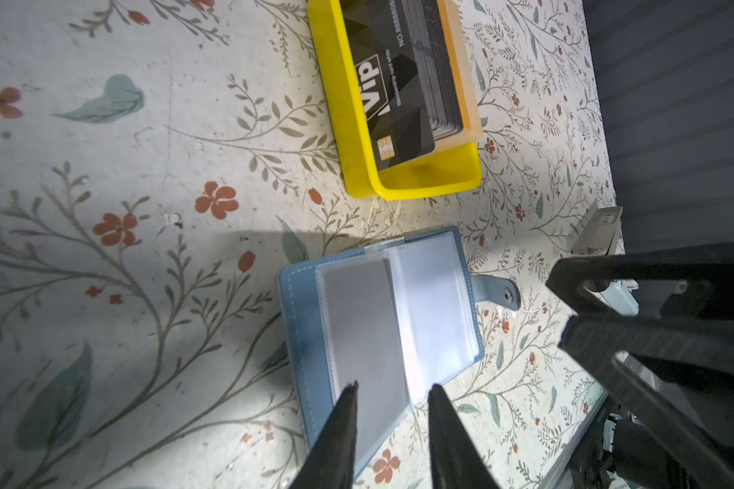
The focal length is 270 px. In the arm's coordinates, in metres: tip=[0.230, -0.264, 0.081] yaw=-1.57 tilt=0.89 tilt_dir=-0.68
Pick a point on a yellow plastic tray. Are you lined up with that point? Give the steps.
Yellow plastic tray: pixel (447, 172)
Spot straight below the gripper: (341, 377)
Gap right in the image ~ 0.087 m
Gap up in the image ~ 0.118 m
Image right, in the arm's axes = (cos(yaw), sin(yaw)) = (cos(-1.57), sin(-1.57)) = (0.001, -1.000)
Image up, in the arm's axes = (-sin(yaw), cos(yaw)) = (1.000, 0.001)
Move = gap right * image right + gap up * image up = 0.087 * (0.001, -1.000) + 0.118 * (1.000, 0.001) = (0.118, -0.087) m
Target = tip + move = (0.230, -0.264) + (0.118, -0.087) = (0.348, -0.351) m
Length of the move = sqrt(0.118**2 + (-0.087)**2) = 0.147 m
Lined up (within 0.02 m)? 0.147 >= 0.02, so no
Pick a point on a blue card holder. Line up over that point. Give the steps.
Blue card holder: pixel (379, 304)
Spot straight below the gripper: (341, 377)
Gap right in the image ~ 0.028 m
Gap up in the image ~ 0.029 m
Image right, in the arm's axes = (cos(yaw), sin(yaw)) = (cos(-1.57), sin(-1.57)) = (0.001, -1.000)
Image up, in the arm's axes = (-sin(yaw), cos(yaw)) = (1.000, 0.001)
Move = gap right * image right + gap up * image up = 0.028 * (0.001, -1.000) + 0.029 * (1.000, 0.001) = (0.029, -0.028) m
Target = tip + move = (0.230, -0.264) + (0.029, -0.028) = (0.259, -0.292) m
Length of the move = sqrt(0.029**2 + (-0.028)**2) = 0.040 m
Lined up before moving (within 0.02 m)? 0.040 >= 0.02, so no
